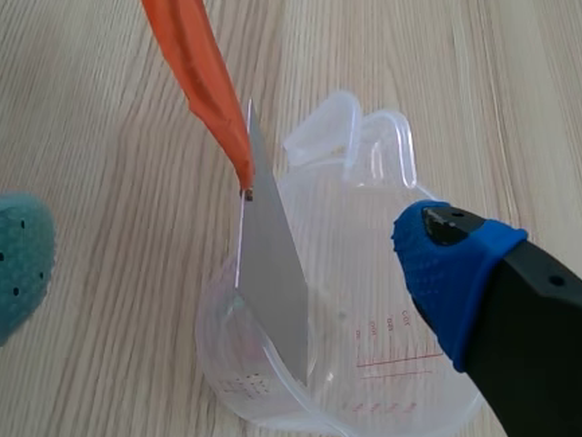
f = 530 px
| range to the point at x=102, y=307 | 21.3 cm. |
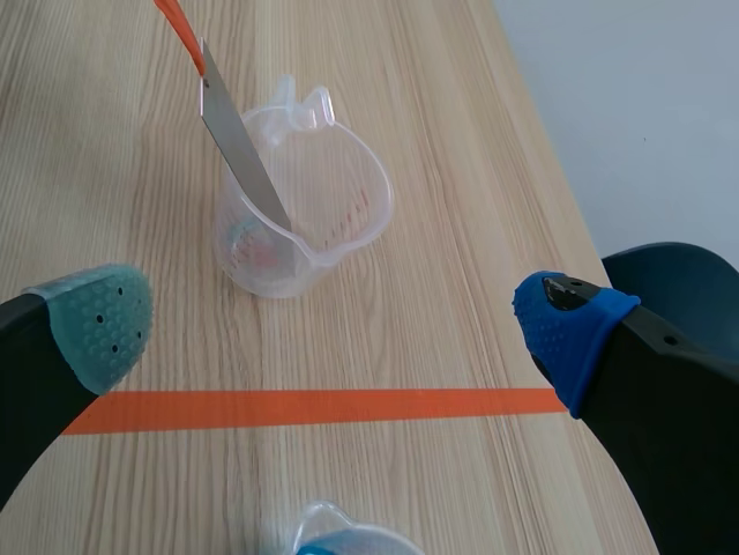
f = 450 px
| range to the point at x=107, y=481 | 20.9 cm. |
